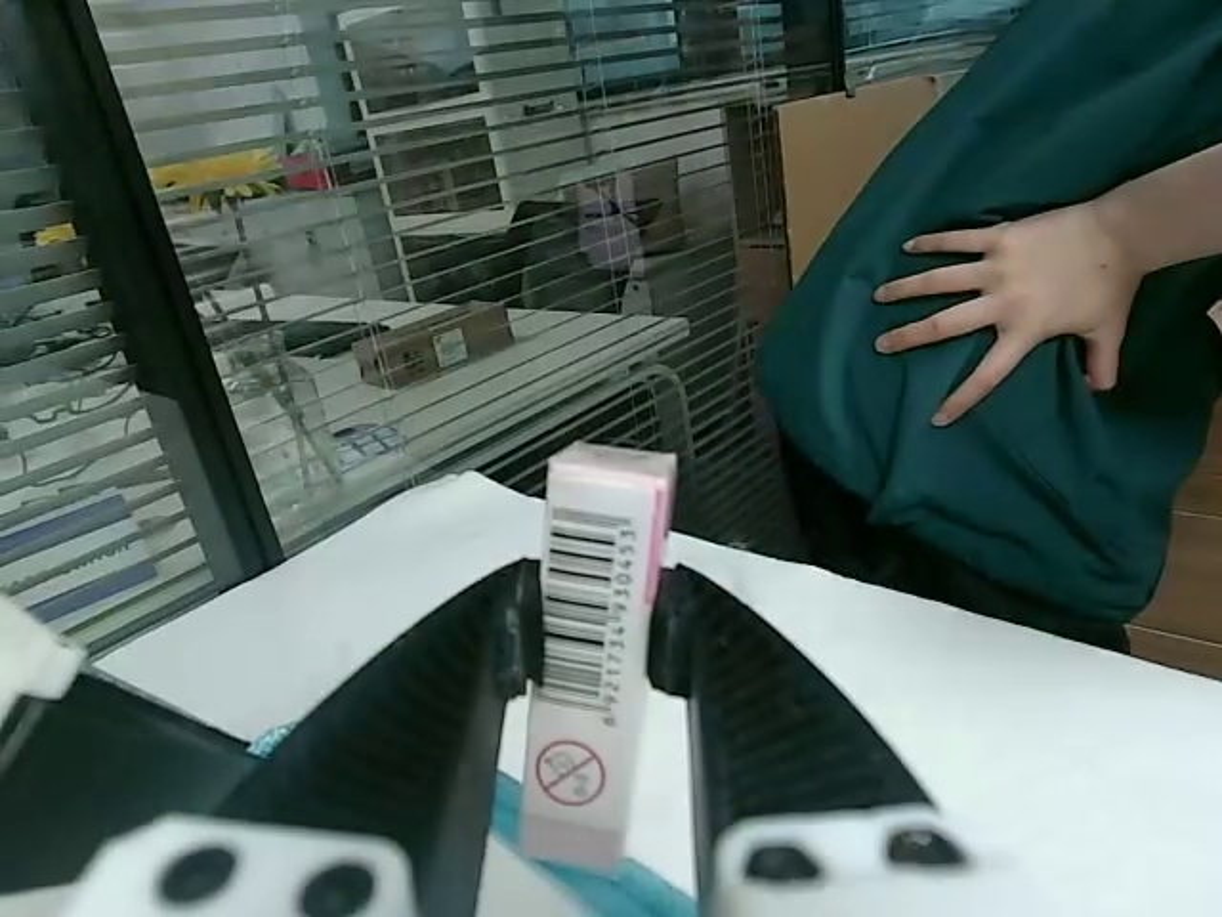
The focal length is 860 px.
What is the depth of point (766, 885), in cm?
7.2
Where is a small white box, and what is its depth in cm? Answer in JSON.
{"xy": [594, 629], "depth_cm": 13.0}
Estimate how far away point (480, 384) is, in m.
0.872
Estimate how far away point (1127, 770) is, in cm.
37.5
